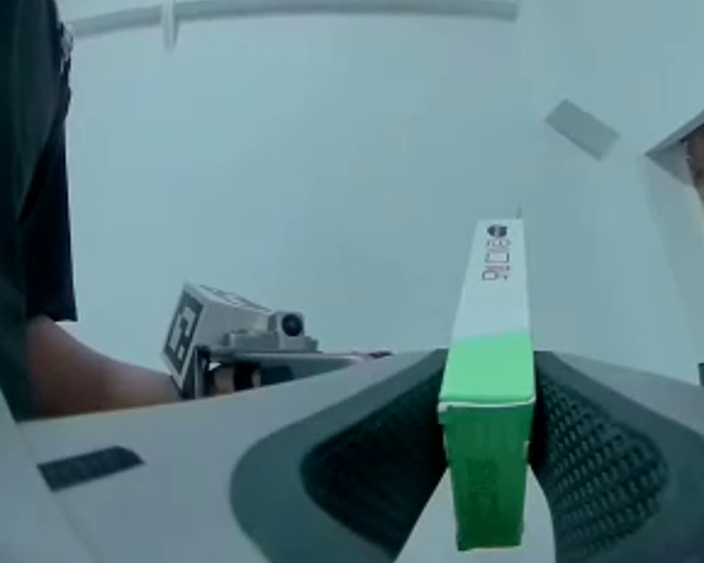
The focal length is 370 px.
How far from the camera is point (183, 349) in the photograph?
29.7 cm

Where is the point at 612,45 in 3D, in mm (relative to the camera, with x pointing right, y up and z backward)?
(794, 745, -794)

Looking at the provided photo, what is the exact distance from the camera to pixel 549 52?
2.956ft

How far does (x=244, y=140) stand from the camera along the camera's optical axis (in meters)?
1.069

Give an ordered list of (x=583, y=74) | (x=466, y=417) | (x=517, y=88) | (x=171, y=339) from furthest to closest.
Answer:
(x=517, y=88)
(x=583, y=74)
(x=171, y=339)
(x=466, y=417)

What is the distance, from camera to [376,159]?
1041 millimetres

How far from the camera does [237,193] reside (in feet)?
3.439

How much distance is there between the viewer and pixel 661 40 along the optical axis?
0.597 meters

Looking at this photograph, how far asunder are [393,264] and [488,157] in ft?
1.456

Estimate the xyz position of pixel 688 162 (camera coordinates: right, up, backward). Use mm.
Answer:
(1013, 323, -761)

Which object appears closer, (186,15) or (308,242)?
(308,242)

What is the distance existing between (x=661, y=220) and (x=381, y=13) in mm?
1207

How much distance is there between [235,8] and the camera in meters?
1.131

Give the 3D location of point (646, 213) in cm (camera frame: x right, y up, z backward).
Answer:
(82.3, 15.7, -80.4)

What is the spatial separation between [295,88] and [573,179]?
94.3cm

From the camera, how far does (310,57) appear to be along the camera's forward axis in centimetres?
110.2

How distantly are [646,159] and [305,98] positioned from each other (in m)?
1.087

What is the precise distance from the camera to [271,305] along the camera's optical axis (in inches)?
39.45

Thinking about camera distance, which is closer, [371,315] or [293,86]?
[371,315]

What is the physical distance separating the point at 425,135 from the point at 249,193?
53.4cm

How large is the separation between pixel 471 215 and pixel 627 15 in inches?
32.36

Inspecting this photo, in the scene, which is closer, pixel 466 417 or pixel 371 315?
pixel 466 417

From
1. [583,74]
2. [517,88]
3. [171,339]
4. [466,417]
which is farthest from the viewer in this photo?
[517,88]
